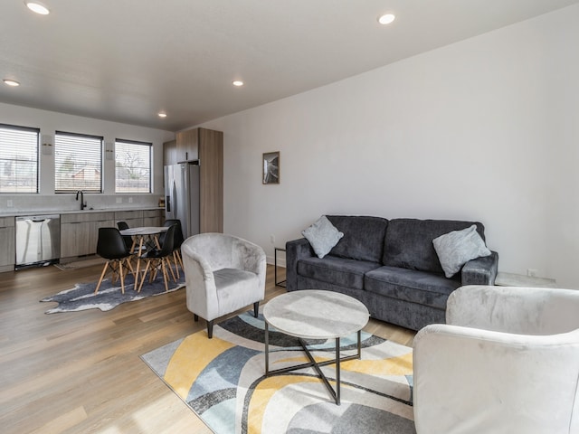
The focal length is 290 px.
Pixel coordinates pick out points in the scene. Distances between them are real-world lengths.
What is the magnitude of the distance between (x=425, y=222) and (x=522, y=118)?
1237mm

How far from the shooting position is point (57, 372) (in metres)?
2.01

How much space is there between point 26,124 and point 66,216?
66.4 inches

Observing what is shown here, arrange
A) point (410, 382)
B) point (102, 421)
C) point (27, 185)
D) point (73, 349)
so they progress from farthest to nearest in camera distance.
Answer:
1. point (27, 185)
2. point (73, 349)
3. point (410, 382)
4. point (102, 421)

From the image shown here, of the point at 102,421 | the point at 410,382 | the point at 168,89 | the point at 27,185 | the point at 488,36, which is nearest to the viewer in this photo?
the point at 102,421

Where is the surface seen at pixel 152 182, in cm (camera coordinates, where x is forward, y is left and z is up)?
(661, 316, 80)

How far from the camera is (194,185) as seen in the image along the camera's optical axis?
5336mm

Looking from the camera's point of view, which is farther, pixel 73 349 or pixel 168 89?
pixel 168 89

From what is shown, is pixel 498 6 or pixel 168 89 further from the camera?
pixel 168 89

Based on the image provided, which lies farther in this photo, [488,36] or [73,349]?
[488,36]

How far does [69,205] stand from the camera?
5426 mm

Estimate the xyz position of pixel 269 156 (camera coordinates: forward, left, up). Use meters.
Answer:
(4.79, 0.34, 1.00)

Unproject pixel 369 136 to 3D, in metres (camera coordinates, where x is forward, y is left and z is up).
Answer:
(3.60, -1.00, 1.02)

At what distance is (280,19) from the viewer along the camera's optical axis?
2459mm

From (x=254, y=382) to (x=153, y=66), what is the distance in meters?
3.45

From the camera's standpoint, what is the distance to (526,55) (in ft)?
8.40

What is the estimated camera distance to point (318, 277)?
3.12 m

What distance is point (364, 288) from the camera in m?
2.79

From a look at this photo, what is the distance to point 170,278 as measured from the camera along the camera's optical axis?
4133 mm

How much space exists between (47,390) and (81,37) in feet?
9.76

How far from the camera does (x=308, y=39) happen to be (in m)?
2.78

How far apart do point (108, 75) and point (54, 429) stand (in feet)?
12.1

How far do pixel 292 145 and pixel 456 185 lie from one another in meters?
2.36
